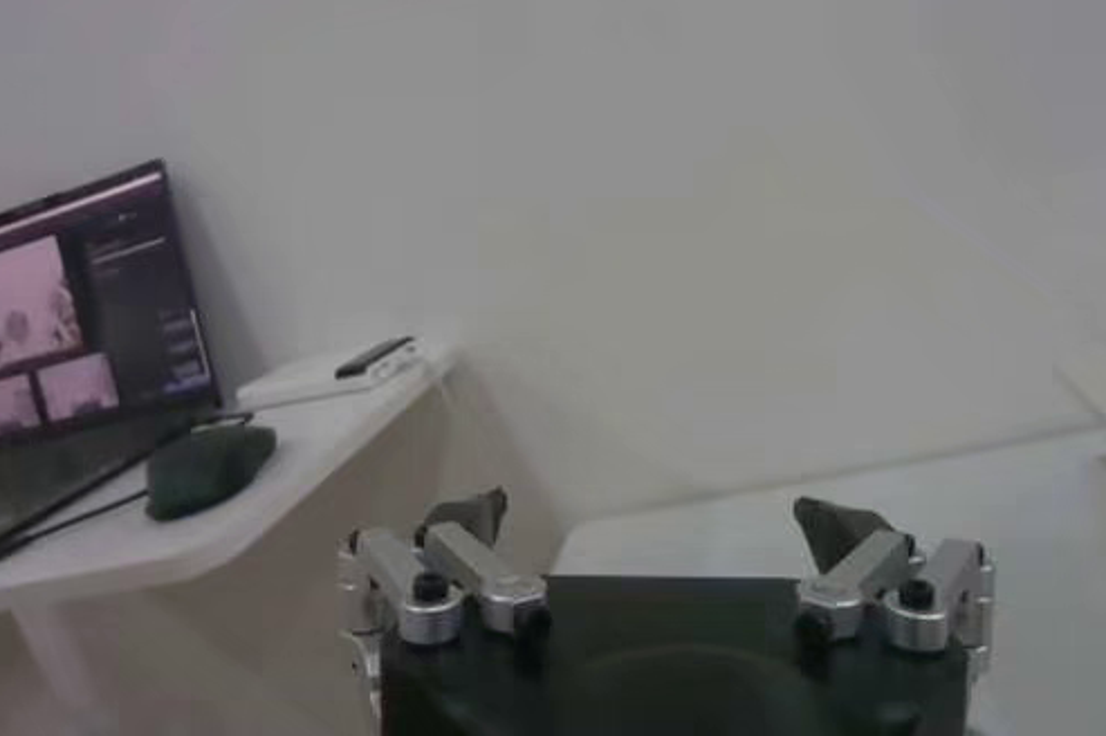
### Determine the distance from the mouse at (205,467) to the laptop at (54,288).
45.8 centimeters

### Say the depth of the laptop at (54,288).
75.5 centimeters

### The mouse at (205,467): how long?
8.7 centimeters

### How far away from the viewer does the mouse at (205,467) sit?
46.0 centimeters

